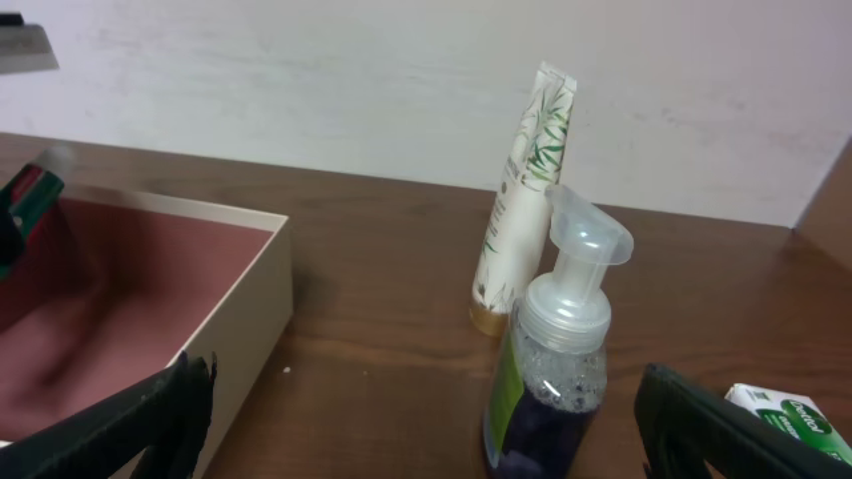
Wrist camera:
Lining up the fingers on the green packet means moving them 0.242 m to the right and 0.151 m down.
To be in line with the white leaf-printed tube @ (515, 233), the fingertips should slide 0.065 m to the right.
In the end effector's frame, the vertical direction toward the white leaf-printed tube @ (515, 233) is down.
